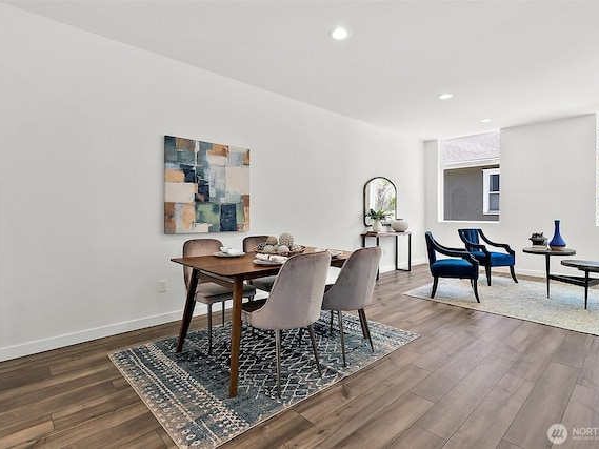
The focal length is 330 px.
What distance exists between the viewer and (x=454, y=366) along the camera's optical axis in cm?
236

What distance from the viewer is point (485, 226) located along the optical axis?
6.25 meters

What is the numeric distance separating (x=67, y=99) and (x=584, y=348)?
15.6ft

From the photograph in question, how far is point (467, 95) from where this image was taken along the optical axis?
4.23 m

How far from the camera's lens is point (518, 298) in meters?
4.13

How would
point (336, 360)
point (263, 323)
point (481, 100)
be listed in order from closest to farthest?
point (263, 323) → point (336, 360) → point (481, 100)

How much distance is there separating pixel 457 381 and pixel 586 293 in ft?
8.72

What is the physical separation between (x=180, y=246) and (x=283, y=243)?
4.11ft

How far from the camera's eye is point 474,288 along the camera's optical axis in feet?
13.1

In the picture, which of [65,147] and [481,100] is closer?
[65,147]

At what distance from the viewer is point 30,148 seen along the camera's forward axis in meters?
2.63

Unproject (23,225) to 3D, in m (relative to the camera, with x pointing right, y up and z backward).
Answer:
(-2.15, -0.01, -2.61)

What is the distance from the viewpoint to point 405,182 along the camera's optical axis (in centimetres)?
654

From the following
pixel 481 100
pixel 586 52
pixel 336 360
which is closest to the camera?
pixel 336 360

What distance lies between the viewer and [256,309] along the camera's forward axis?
7.27 feet

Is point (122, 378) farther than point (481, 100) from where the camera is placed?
No

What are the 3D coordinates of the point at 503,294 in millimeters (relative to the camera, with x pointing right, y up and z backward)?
(2717, -936, -4285)

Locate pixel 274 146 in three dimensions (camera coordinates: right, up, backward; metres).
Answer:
(-0.32, 1.01, -4.23)

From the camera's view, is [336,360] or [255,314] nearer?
[255,314]

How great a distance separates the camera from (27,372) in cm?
236

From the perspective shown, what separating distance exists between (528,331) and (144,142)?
4051 mm

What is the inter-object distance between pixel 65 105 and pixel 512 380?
399 centimetres

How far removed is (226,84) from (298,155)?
129 centimetres
